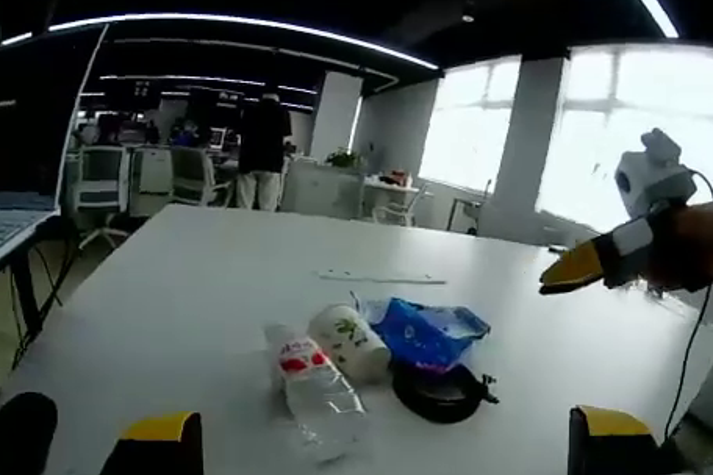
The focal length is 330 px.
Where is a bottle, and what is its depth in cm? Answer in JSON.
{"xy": [324, 405], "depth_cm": 26.0}
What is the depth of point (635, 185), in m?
0.223
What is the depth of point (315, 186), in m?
1.765
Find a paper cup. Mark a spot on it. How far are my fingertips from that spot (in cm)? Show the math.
Where the fingertips would meet: at (378, 396), depth ≈ 12.4 cm
Paper cup: at (338, 328), depth ≈ 36.0 cm
Ahead = object depth − fingertip depth = 36.0 − 12.4 = 23.6 cm
Right of the fingertips ≈ -4.9 cm
Down from the fingertips ≈ 1.5 cm
Distance = √(ahead² + right² + down²) = √(23.6² + (-4.9)² + 1.5²) = 24.1 cm
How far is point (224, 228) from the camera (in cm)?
81.7
